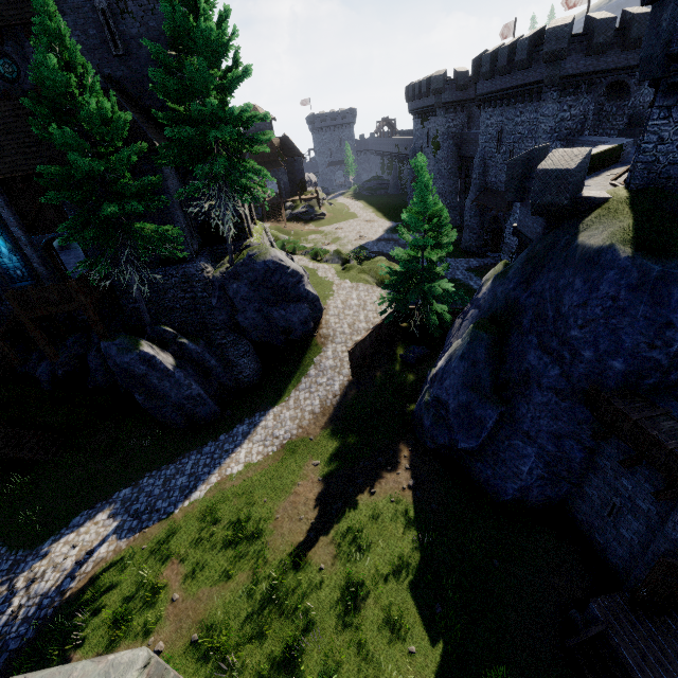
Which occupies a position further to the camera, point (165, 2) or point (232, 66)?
point (232, 66)

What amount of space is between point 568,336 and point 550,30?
23358mm

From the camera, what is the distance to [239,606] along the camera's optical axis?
12.0 metres

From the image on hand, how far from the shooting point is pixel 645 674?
28.3 ft

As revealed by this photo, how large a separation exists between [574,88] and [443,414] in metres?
25.8

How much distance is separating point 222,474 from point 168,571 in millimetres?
4421

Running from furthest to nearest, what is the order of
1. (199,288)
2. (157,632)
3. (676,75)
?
(199,288)
(157,632)
(676,75)

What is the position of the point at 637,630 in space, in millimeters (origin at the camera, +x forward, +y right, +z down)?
(9336, 8213, 8038)

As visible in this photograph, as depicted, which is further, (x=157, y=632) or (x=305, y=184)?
(x=305, y=184)

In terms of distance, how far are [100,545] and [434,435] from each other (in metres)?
15.4

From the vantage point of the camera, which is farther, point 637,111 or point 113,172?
point 637,111

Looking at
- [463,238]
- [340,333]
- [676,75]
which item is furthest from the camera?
[463,238]

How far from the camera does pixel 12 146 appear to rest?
16391 millimetres

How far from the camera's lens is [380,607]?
11227 millimetres

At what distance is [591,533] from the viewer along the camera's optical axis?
1188 centimetres

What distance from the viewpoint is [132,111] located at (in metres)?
17.2

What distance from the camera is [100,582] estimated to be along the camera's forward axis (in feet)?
43.6

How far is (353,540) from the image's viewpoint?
13164 mm

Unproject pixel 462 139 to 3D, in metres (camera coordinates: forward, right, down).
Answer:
(42.16, 15.35, -24.83)

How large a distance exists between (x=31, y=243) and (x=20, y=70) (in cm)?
853

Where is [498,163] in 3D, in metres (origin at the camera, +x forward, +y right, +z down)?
(31.33, 14.73, -16.20)

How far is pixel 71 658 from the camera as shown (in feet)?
37.1

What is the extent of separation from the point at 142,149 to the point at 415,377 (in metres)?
18.5
